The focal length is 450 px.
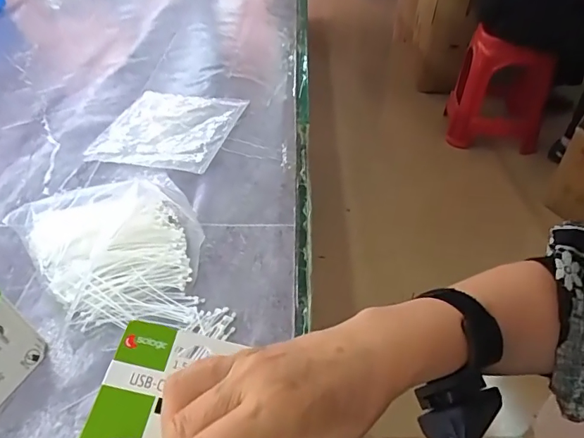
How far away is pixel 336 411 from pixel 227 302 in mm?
256

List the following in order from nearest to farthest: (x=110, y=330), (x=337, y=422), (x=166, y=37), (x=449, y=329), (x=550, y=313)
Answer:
(x=337, y=422), (x=449, y=329), (x=550, y=313), (x=110, y=330), (x=166, y=37)

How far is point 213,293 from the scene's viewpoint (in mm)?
474

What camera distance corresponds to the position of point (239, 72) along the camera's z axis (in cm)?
93.1

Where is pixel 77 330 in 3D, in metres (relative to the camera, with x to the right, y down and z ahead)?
(-0.210, 0.109, 0.442)

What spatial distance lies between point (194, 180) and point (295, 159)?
149 millimetres

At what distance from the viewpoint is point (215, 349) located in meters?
0.295

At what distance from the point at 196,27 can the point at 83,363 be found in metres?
0.960

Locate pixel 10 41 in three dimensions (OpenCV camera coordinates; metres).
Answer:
(-0.715, -0.452, 1.148)

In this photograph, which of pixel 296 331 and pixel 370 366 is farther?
pixel 296 331

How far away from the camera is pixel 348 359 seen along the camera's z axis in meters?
0.243

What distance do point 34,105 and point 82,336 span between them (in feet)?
1.883

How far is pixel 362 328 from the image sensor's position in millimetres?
275

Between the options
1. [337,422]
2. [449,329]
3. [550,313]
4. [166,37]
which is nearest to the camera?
[337,422]

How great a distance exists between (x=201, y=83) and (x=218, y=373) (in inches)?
28.67

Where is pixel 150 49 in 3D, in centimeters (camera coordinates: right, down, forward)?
(-31.9, -38.2, 101.7)

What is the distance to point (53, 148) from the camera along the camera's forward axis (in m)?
0.699

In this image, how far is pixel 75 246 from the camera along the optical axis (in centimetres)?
49.4

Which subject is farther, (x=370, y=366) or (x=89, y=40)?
(x=89, y=40)

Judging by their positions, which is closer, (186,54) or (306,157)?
(306,157)

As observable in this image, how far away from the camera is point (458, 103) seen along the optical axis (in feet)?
6.850

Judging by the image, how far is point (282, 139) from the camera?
0.708 m

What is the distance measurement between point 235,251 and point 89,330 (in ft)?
0.566
